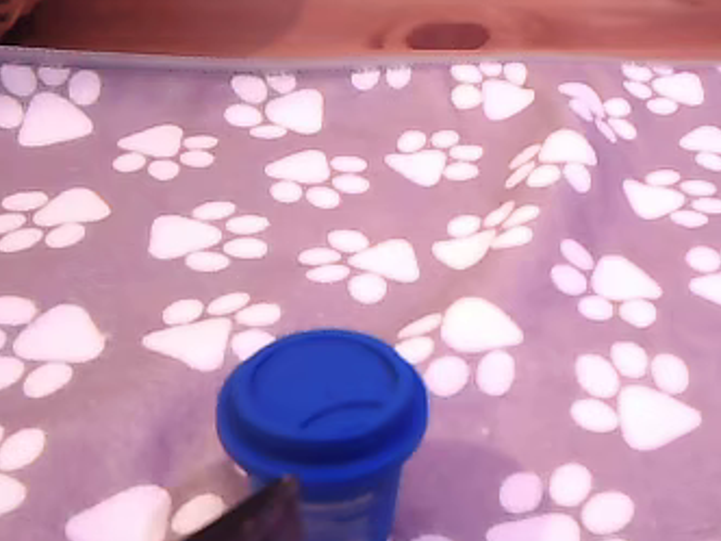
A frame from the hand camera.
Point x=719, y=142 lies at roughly 33.7 centimetres from the camera.
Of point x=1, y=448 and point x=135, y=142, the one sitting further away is point x=135, y=142.
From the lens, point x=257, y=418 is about 17.2 centimetres away.
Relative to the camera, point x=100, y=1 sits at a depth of 43.7 centimetres.
